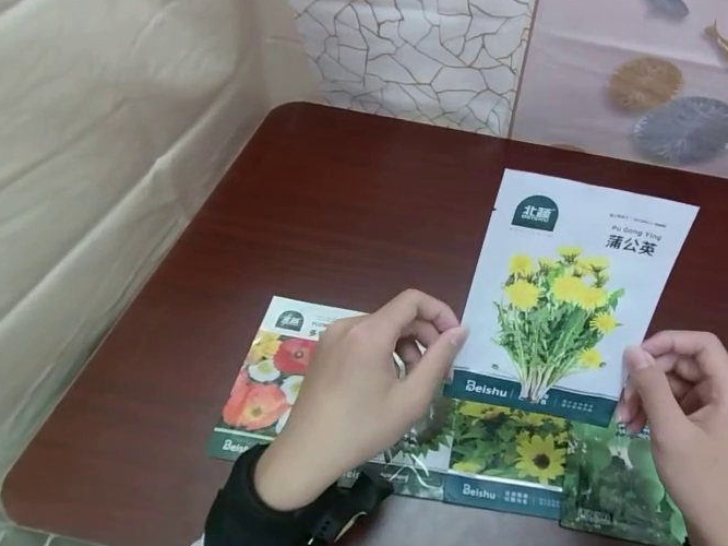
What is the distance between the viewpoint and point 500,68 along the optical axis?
0.606 metres

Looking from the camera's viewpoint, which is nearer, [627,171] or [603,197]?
[603,197]

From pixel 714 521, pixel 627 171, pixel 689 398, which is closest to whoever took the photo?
pixel 714 521

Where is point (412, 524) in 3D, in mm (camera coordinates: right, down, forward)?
(41, 231, 441)

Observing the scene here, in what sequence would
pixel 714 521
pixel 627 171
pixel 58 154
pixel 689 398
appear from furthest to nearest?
1. pixel 627 171
2. pixel 58 154
3. pixel 689 398
4. pixel 714 521

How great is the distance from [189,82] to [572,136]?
446 mm

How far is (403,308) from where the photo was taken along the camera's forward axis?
0.308m

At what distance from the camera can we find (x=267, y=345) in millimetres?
537

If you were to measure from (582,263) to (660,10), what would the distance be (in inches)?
13.80

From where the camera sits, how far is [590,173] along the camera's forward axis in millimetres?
686

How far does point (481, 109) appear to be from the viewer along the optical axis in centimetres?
67.0

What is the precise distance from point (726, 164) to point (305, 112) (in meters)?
0.575

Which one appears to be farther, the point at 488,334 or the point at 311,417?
the point at 488,334

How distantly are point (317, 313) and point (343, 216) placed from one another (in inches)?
5.64

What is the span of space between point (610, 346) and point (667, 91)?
15.58 inches

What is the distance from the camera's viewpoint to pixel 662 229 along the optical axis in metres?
0.283

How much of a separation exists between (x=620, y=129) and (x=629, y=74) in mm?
92

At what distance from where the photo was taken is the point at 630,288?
299 mm

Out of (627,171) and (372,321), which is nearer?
(372,321)

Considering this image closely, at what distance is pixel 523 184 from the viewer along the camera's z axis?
0.287 metres

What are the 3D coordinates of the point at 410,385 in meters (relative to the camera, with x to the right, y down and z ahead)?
(0.027, 0.070, 0.300)

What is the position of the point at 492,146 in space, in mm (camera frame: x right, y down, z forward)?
(175, -192, 701)

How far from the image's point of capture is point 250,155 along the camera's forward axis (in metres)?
0.706
